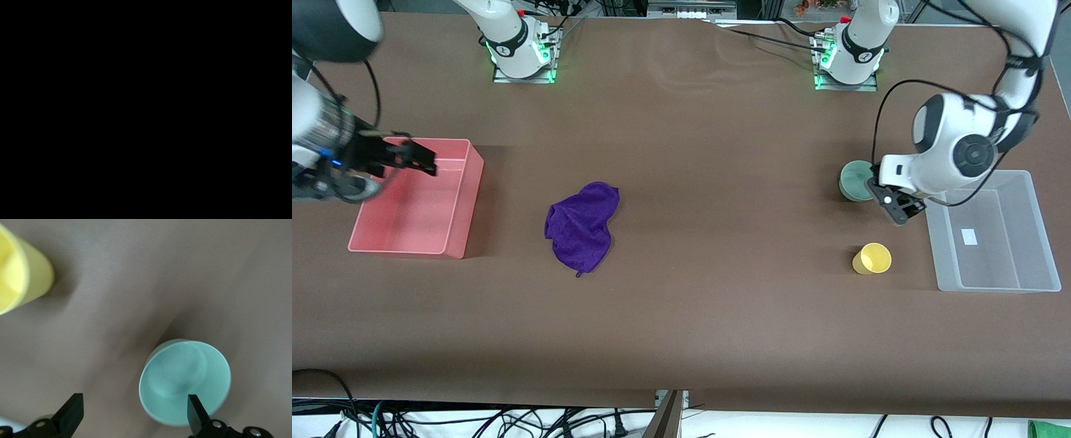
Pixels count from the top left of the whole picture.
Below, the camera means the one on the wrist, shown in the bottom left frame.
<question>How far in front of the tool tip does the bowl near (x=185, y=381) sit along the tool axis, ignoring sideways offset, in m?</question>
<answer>about 0.090 m</answer>
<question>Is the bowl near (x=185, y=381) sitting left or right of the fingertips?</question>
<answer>right</answer>
